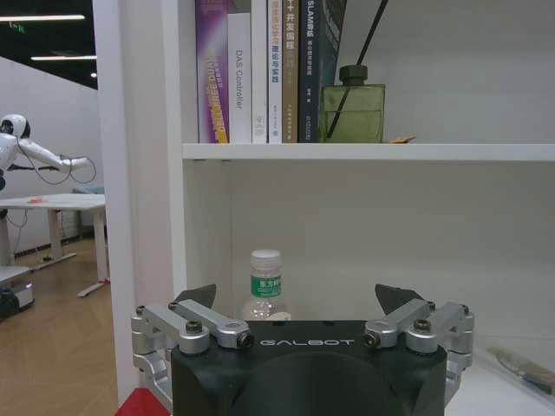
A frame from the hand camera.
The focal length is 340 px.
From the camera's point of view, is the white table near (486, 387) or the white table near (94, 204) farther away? the white table near (94, 204)
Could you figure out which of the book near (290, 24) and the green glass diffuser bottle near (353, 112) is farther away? the green glass diffuser bottle
